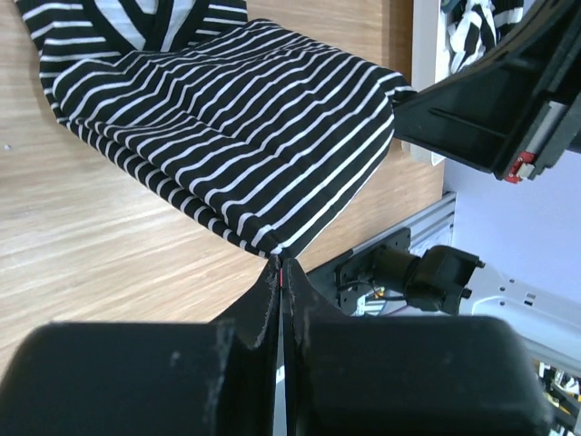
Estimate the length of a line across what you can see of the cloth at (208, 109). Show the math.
Physical size ≈ 22.2 cm
Edges: (29, 27), (365, 181)
Apparent size = √((365 − 29)² + (181 − 27)²) = 370 px
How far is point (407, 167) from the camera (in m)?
0.588
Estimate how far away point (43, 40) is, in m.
0.216
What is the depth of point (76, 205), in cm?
25.5
